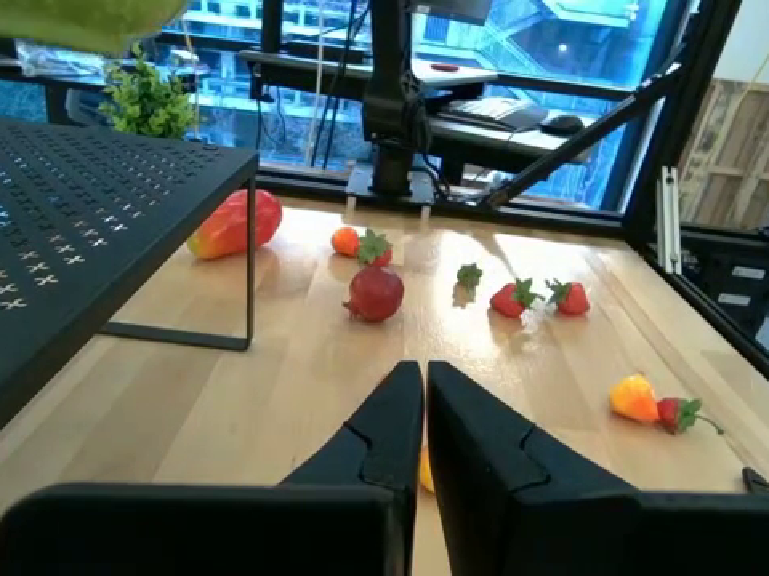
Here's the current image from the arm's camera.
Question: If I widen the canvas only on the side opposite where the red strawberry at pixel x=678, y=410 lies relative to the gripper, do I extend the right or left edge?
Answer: left

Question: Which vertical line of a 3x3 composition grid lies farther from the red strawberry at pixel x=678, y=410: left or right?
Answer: left

